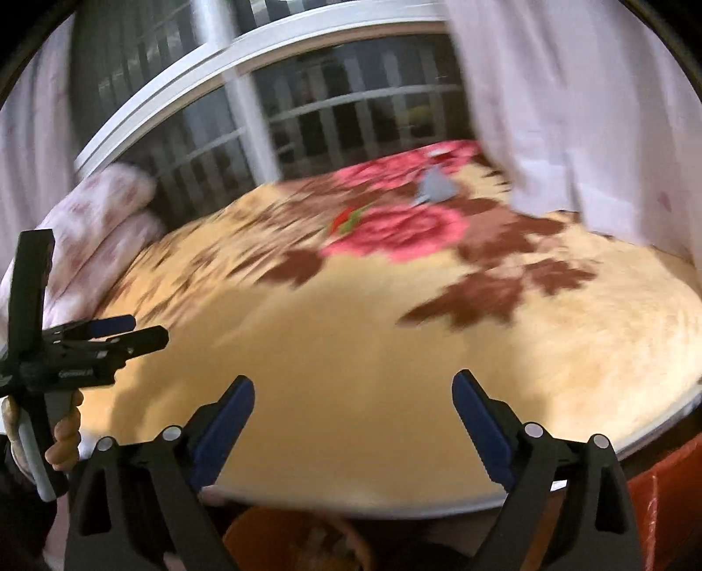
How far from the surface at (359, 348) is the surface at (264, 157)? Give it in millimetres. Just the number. 652
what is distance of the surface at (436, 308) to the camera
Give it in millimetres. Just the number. 212
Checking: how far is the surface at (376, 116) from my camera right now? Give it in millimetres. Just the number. 645
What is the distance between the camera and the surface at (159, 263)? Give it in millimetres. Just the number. 520
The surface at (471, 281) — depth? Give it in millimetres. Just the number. 235
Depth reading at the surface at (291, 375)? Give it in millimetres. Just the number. 188
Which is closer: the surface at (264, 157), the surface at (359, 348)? surface at (359, 348)
